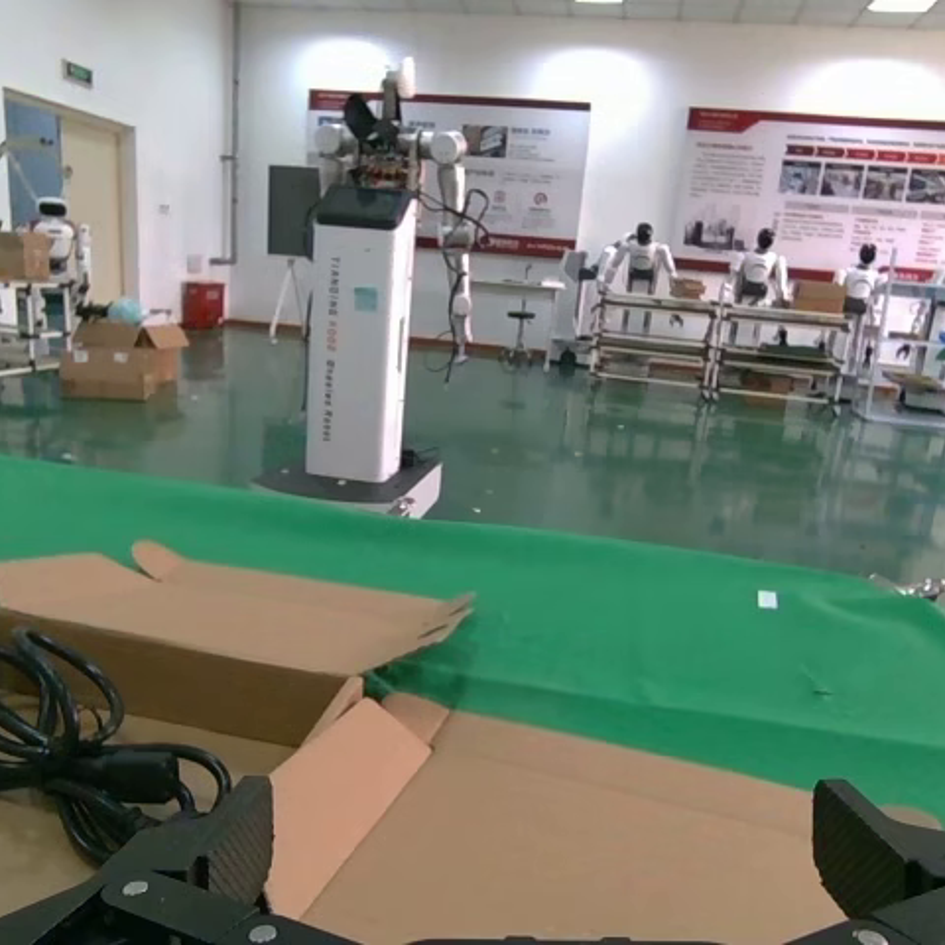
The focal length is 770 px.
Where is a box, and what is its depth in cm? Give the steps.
Position in the image: (119, 363)
Opposite edges: (64, 359), (178, 362)
Span in pixels = √((178 − 64)² + (362 − 359)²) = 114 px
Physical span ≈ 72.4 cm
Distance = focal length × physical span ÷ span in pixels = 770 × 72.4 ÷ 114 = 489.0 cm
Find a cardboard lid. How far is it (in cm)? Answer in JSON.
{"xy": [251, 615], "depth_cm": 56.9}
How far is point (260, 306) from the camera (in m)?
7.15
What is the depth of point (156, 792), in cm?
36.4
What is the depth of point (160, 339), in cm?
511.5
